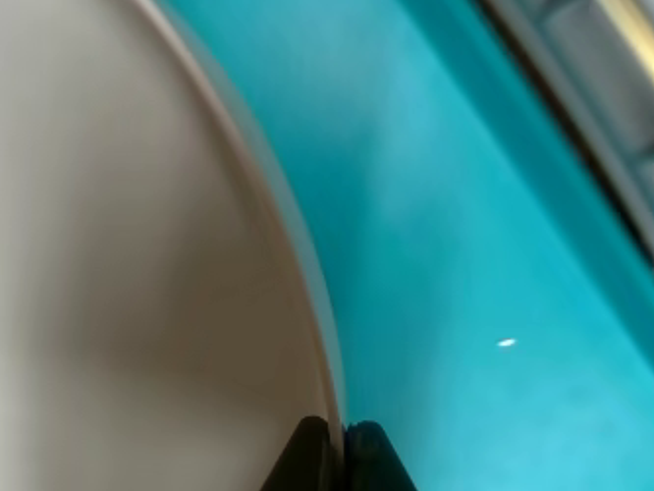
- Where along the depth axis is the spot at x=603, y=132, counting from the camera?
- About 19.7 cm
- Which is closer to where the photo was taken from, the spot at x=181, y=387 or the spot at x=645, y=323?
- The spot at x=181, y=387
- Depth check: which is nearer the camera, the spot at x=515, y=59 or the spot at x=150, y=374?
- The spot at x=150, y=374
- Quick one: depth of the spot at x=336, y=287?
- About 24.3 cm
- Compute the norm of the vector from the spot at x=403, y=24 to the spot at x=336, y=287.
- About 10.0 cm
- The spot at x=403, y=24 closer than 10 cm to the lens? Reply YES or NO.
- NO
